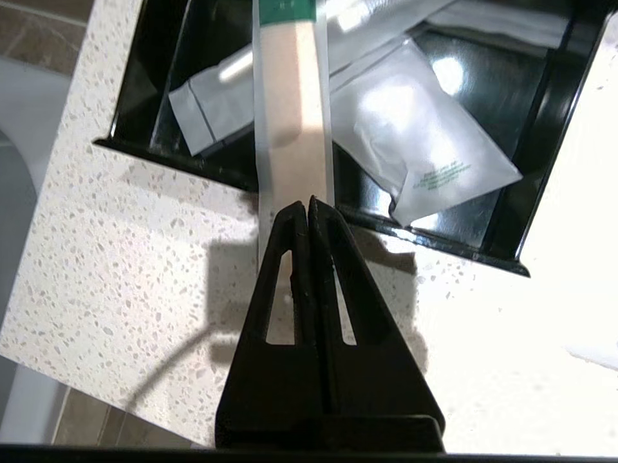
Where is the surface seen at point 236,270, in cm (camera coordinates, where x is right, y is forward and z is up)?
(-4.4, 24.6, -2.3)

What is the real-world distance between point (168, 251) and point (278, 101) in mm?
114

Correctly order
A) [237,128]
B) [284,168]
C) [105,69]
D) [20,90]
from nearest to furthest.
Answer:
[284,168]
[237,128]
[105,69]
[20,90]

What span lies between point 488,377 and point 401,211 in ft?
0.348

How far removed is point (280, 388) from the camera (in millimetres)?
75

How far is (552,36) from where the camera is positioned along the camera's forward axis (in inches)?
7.99

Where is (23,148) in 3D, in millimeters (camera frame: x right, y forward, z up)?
(-375, 517, 109)

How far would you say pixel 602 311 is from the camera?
8.97 inches

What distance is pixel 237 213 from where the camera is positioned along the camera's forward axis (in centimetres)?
24.5

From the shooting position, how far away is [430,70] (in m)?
0.208

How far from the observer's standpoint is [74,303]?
0.258 metres

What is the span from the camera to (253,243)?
246 mm

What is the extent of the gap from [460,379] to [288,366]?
0.185 meters

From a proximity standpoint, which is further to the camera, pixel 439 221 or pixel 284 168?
pixel 439 221

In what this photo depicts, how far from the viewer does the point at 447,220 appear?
224mm

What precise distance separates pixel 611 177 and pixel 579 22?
7.9 centimetres

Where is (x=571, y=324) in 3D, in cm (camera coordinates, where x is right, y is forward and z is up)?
(13.6, 22.9, -4.9)

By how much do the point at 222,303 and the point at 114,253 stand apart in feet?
0.251

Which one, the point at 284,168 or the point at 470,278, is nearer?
the point at 284,168

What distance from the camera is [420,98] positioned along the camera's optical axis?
7.94 inches

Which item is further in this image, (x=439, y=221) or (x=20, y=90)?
(x=20, y=90)

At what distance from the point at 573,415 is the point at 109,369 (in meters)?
0.267

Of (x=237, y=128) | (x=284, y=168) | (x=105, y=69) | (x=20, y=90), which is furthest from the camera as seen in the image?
(x=20, y=90)
